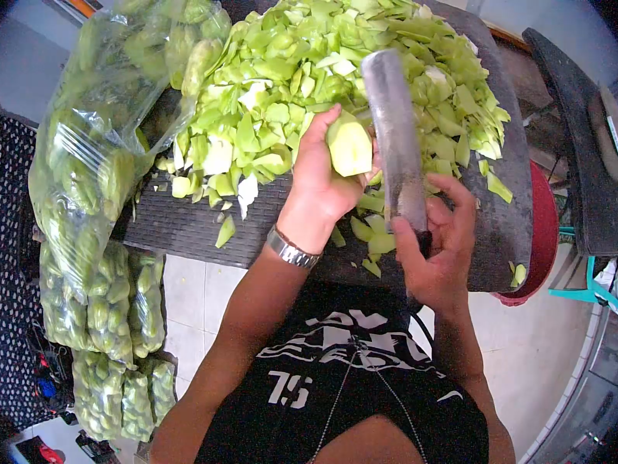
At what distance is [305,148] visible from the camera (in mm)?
254

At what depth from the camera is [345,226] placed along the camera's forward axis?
35.7 centimetres

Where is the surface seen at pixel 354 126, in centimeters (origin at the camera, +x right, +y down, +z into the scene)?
(5.1, -11.6, 24.1)

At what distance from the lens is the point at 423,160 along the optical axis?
1.105ft

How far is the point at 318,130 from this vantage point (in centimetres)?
25.3

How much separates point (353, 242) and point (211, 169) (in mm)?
263

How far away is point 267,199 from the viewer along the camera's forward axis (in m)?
0.376

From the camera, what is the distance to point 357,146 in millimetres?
243

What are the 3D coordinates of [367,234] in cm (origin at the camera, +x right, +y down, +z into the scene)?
(8.6, 0.4, 34.9)

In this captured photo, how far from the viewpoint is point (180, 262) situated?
1117mm

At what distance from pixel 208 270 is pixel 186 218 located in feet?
2.715

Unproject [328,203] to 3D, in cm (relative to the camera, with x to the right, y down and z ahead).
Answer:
(2.1, -3.1, 25.5)

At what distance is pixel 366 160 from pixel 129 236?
0.468 meters

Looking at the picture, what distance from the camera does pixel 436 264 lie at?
0.674 feet

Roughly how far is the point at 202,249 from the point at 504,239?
538 mm

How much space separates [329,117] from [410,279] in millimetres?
198

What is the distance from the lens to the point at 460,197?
0.581 feet

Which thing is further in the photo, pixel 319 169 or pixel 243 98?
pixel 243 98

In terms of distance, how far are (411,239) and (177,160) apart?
402 mm
